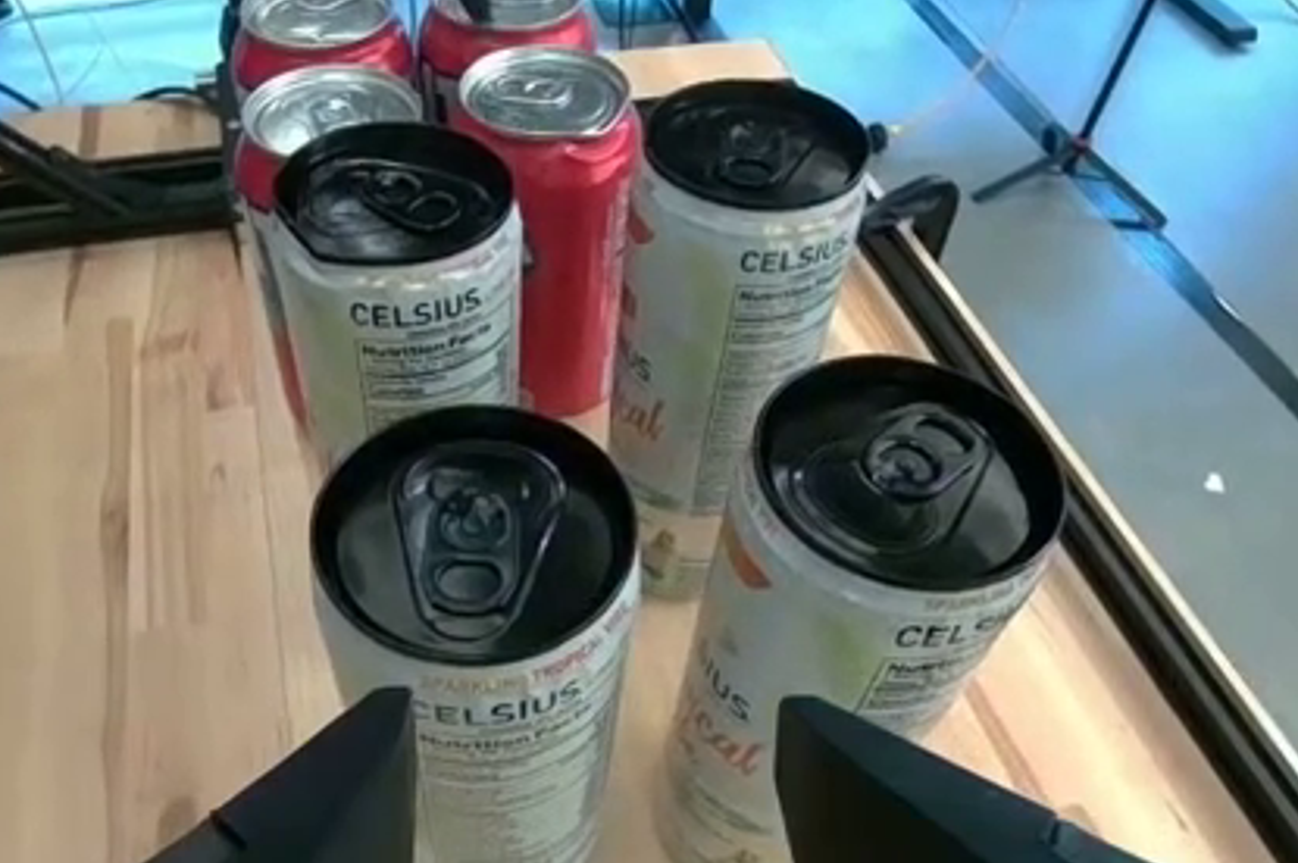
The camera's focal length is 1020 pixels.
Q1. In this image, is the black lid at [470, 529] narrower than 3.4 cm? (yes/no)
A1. no

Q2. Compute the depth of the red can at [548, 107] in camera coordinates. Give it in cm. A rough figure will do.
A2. 31 cm

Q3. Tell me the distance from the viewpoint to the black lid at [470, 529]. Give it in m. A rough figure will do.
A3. 0.17 m

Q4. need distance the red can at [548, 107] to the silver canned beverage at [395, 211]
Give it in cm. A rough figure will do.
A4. 11 cm

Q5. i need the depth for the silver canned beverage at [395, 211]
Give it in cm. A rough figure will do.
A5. 22 cm

